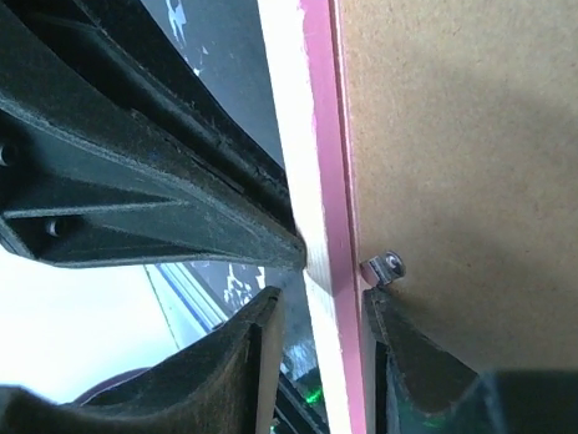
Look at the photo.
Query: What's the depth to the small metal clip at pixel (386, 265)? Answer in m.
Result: 0.150 m
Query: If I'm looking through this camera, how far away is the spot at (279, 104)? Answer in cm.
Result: 13.6 cm
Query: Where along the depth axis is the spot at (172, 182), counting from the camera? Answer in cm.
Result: 13.9 cm
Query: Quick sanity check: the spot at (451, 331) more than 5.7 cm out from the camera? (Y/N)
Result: Y
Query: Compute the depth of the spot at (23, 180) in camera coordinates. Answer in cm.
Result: 15.2 cm
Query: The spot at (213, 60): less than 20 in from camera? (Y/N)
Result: Y
